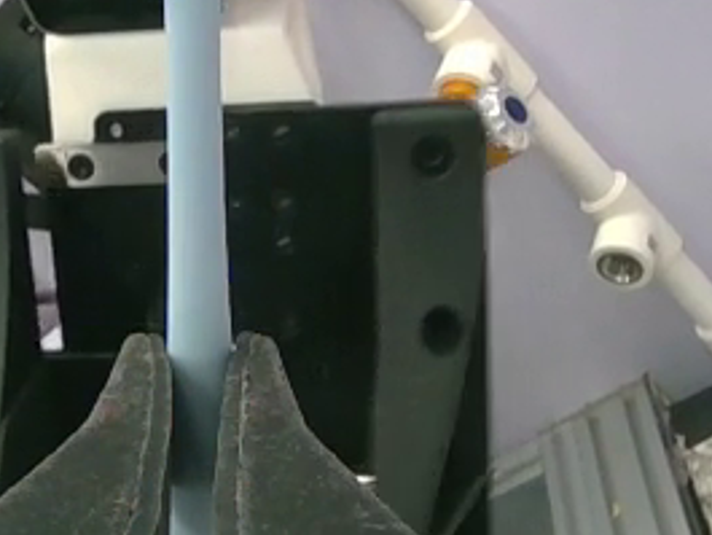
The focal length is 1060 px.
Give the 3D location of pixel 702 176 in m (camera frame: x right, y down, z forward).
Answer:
(0.220, -0.059, 0.694)

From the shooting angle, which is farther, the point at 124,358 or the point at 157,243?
the point at 157,243

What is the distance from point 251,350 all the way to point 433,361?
2.49 inches

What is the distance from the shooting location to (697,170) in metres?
0.692

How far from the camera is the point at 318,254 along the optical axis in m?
0.218

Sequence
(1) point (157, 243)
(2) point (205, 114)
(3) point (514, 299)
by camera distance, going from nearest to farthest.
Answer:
(2) point (205, 114), (1) point (157, 243), (3) point (514, 299)

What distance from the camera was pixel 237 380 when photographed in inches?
4.86

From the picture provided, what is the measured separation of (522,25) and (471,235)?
47.2cm

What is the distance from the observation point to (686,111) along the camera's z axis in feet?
2.195

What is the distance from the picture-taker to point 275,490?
0.297ft

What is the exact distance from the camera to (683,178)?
2.283 feet

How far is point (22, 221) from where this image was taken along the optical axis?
0.203 meters

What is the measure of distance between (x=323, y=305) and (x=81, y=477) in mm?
130

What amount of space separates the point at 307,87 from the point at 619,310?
0.574m

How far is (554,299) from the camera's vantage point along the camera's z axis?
75.6 centimetres

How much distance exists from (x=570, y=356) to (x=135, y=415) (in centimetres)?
69.9

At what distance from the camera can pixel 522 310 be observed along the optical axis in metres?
0.764

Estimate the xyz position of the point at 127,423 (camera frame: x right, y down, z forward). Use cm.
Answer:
(-2.4, 1.6, 10.8)

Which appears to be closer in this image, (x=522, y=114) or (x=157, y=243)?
(x=157, y=243)

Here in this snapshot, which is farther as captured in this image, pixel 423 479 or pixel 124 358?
pixel 423 479

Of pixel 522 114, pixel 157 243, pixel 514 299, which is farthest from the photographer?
pixel 514 299

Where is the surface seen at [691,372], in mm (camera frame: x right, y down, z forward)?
(237, 74, 776)

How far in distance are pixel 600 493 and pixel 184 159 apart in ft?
2.174
